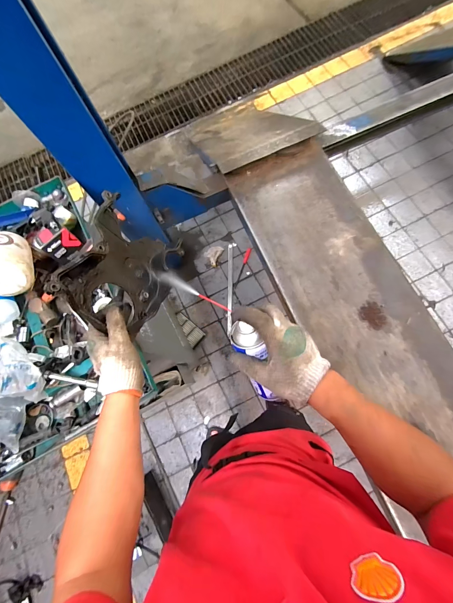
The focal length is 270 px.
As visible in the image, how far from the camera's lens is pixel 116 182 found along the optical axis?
3.090 ft

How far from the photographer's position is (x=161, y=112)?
2117mm

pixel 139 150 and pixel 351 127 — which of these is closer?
pixel 351 127

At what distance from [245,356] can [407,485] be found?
25.1cm

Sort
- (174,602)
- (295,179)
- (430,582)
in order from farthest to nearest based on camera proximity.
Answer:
(295,179) > (174,602) > (430,582)

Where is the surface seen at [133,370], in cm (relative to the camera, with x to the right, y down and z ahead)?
(-14.5, 10.9, 42.6)

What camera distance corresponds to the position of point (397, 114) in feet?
4.277

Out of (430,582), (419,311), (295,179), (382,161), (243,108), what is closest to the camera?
(430,582)

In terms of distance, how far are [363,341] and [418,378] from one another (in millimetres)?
220

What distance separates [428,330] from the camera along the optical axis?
100.2 cm

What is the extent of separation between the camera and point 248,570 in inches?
9.90

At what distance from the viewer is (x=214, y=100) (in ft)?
7.079

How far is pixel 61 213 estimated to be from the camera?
2.424ft

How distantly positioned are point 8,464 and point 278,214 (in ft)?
3.935

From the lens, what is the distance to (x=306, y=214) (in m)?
1.191

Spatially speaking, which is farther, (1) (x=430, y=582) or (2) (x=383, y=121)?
(2) (x=383, y=121)

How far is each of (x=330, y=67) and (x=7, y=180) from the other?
2.624 meters

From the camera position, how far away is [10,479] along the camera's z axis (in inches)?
58.56

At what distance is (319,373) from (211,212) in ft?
5.029

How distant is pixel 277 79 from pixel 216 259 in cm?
168.6

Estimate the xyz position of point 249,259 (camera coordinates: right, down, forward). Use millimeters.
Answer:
(140, -253, 1634)

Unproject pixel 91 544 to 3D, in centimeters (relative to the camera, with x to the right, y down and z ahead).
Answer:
(-15.8, 28.5, 31.7)

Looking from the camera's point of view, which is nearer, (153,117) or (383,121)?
(383,121)
